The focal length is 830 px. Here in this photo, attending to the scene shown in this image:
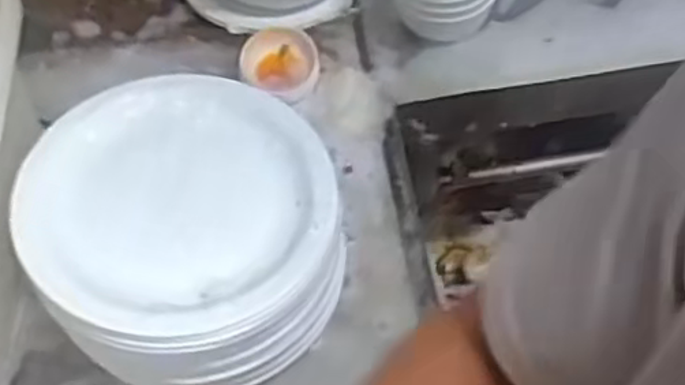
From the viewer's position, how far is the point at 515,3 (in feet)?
2.785

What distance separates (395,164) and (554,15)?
24.2 cm

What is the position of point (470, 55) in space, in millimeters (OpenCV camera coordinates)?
(125, -134, 812)

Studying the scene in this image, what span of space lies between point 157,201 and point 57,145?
0.293 ft

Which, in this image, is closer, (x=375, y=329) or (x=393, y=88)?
(x=375, y=329)

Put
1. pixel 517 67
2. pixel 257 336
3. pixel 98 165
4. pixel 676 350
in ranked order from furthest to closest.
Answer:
pixel 517 67 → pixel 98 165 → pixel 257 336 → pixel 676 350

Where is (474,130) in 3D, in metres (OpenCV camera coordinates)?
(0.127, -0.060, 0.797)

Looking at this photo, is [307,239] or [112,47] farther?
[112,47]

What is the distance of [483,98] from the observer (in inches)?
30.00

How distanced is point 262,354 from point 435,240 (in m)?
0.590

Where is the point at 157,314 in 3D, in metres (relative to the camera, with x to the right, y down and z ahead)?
(-0.124, 0.082, 0.558)

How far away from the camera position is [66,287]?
0.559 meters

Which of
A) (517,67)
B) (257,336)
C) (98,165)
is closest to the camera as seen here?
(257,336)

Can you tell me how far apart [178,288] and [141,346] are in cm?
4.9

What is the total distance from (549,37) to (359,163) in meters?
0.236

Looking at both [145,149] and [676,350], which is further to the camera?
[145,149]

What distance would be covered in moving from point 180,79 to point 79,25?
249 mm

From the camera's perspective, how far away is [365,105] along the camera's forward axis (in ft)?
2.619

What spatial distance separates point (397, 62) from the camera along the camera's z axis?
2.692 ft

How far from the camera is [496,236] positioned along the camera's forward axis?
3.684 feet

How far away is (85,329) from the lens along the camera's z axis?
557 millimetres

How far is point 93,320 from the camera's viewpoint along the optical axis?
0.549m

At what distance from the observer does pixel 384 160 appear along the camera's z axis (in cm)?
75.8
